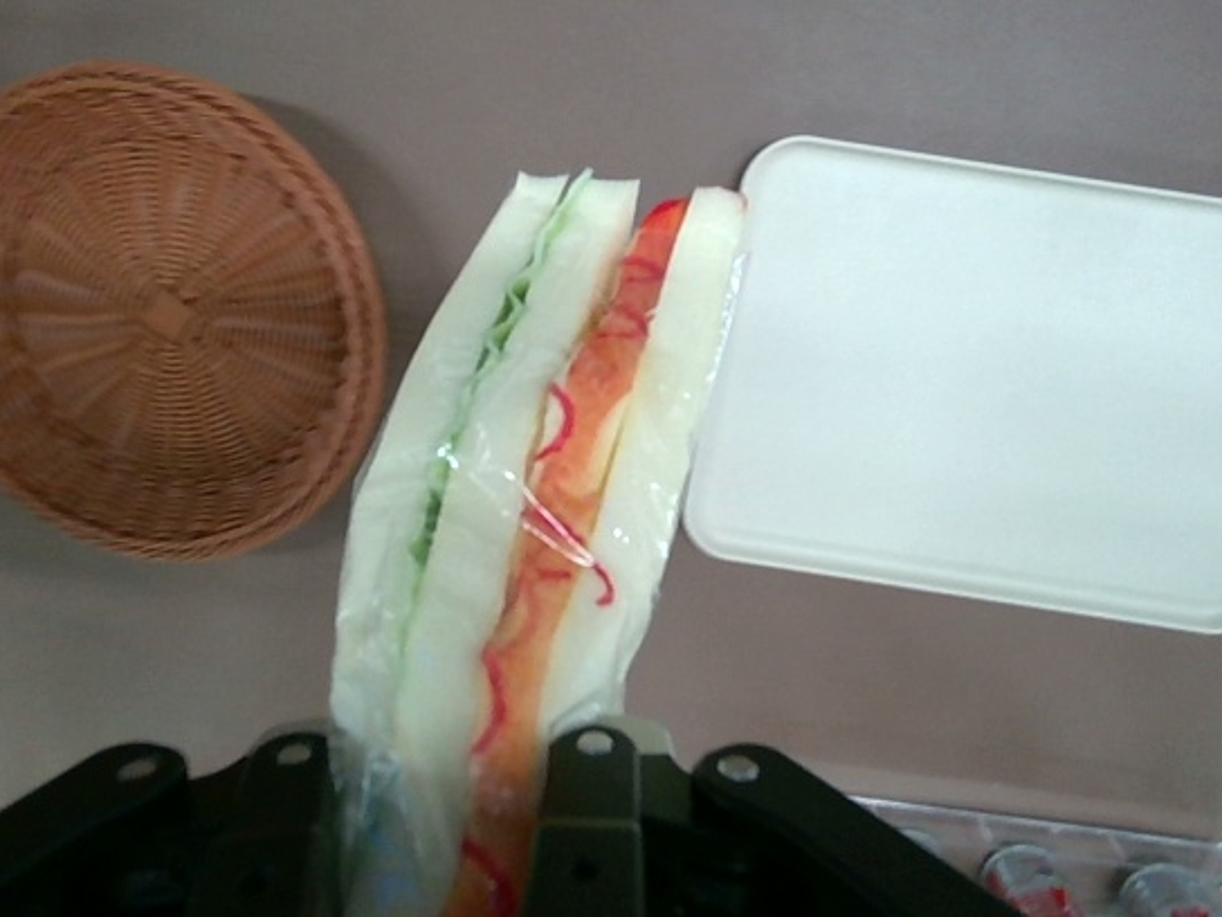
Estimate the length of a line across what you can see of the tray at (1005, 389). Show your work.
Physical size ≈ 27.1 cm
Edge pixels: (982, 599), (1045, 174)
Apparent size = sqrt((1045 - 982)^2 + (599 - 174)^2) = 430 px
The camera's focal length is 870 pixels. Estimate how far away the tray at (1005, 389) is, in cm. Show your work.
Depth = focal length * physical size / apparent size = 870 * 27.1 / 430 = 54.8 cm
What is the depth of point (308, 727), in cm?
11.2
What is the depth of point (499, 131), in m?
0.521
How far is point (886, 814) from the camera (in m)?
0.620
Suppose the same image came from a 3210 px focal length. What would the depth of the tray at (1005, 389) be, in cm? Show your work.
Depth = focal length * physical size / apparent size = 3210 * 27.1 / 430 = 202.3 cm
